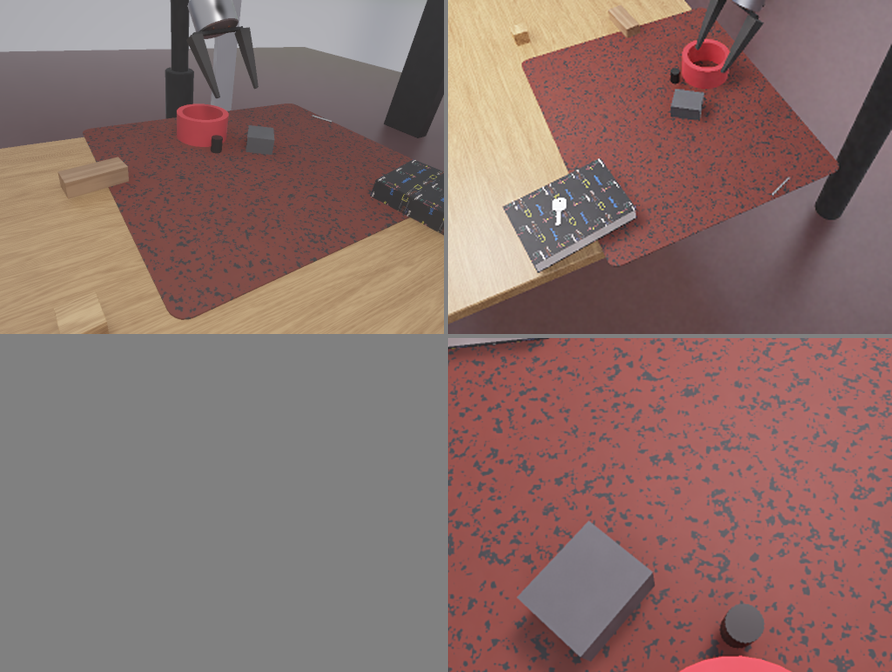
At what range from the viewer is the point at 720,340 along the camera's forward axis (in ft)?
1.080

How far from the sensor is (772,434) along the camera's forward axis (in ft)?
0.963

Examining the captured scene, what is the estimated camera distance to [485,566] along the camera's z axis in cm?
25.5

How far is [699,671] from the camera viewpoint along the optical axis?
0.185 metres

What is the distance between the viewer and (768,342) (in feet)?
1.074

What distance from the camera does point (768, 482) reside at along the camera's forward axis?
0.914ft

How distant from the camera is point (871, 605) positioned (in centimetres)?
24.5

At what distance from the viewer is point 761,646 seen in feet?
0.772

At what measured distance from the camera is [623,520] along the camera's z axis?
0.878ft
